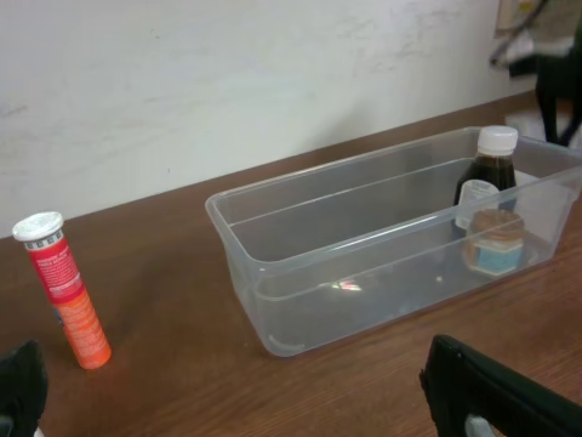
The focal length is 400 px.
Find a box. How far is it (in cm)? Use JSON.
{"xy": [367, 244], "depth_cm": 27.7}
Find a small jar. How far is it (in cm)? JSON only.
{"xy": [492, 248], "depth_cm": 33.6}
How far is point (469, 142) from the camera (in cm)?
42.4
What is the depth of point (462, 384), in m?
0.080
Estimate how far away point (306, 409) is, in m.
0.274
